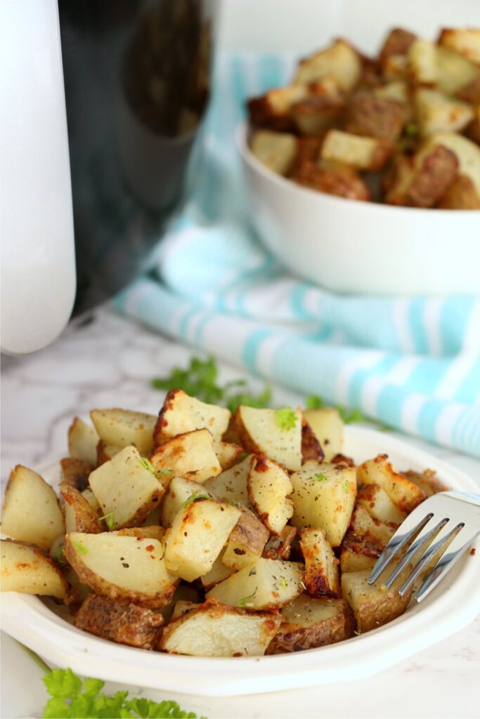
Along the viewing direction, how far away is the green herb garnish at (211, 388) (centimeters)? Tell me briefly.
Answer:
The depth of the green herb garnish at (211, 388) is 63.4 centimeters.
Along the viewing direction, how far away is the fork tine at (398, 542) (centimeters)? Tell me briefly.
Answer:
The depth of the fork tine at (398, 542) is 45.6 centimeters.
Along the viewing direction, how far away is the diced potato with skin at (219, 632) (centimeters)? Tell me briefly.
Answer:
The depth of the diced potato with skin at (219, 632) is 41.4 centimeters.
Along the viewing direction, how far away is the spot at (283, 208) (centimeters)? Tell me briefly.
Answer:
The depth of the spot at (283, 208) is 70.9 centimeters.
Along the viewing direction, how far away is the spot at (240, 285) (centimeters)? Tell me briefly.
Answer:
The depth of the spot at (240, 285) is 75.9 centimeters.
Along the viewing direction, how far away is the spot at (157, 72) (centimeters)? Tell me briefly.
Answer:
The depth of the spot at (157, 72) is 57.7 centimeters.
